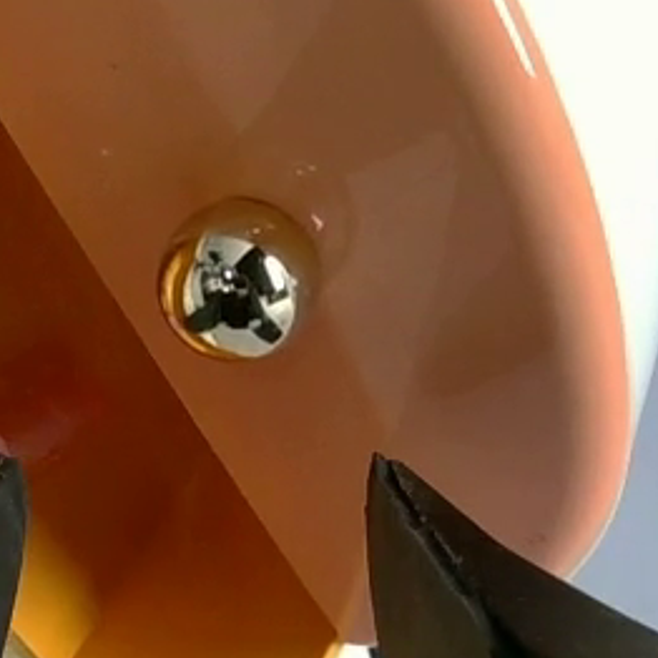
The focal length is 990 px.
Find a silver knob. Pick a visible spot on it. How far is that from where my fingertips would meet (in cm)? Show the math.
Where the fingertips would meet: at (192, 483), depth ≈ 14.9 cm
Silver knob: at (242, 264), depth ≈ 13.4 cm
Ahead = object depth - fingertip depth = 13.4 - 14.9 = -1.5 cm
Right of the fingertips ≈ 0.7 cm
Down from the fingertips ≈ -3.1 cm
Straight-line distance = √(ahead² + right² + down²) = √((-1.5)² + 0.7² + (-3.1)²) = 3.5 cm
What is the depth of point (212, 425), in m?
0.177
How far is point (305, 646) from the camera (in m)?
0.222
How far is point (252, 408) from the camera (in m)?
0.168
